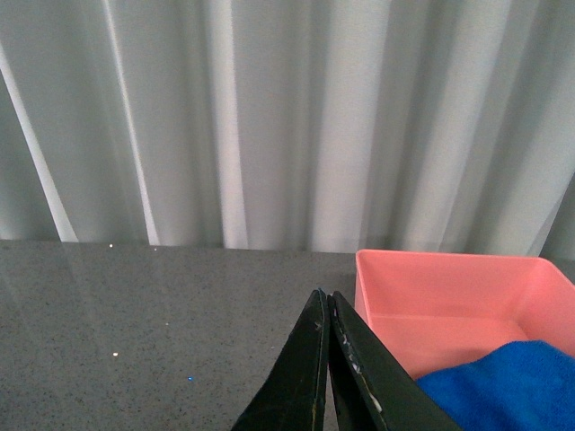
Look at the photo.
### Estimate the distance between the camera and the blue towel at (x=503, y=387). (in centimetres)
33.1

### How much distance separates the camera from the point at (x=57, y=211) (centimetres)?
62.0

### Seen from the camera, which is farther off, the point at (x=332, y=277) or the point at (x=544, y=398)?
point at (x=332, y=277)

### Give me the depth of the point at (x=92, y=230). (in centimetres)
65.5

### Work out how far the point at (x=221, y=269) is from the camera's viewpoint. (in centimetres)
58.9

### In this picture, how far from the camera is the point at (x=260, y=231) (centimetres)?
63.1

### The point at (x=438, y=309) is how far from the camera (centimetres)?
49.3

